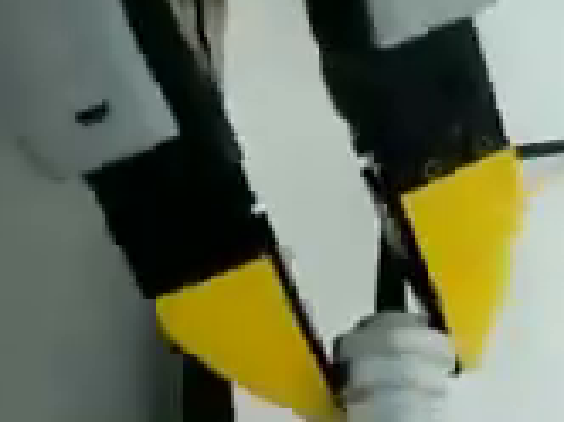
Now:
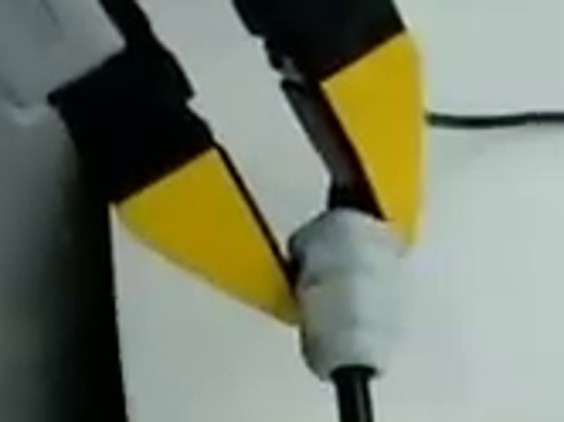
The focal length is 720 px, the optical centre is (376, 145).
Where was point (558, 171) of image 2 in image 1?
out of view
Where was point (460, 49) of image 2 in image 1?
out of view
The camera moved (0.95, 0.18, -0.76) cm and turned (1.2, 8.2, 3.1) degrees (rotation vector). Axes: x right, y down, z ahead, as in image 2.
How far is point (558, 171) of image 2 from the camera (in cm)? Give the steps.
In image 1: out of view, so can't triangulate
Estimated depth: about 36.5 cm
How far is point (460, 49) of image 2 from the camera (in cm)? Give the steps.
In image 1: out of view, so can't triangulate
Estimated depth: about 41.6 cm
